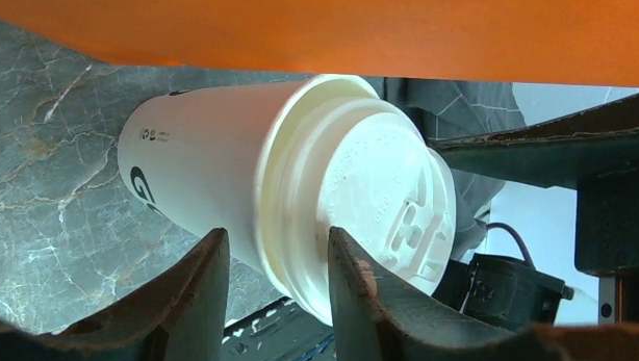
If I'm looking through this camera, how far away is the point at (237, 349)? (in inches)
12.3
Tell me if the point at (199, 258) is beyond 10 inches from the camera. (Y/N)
N
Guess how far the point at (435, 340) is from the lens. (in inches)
2.6
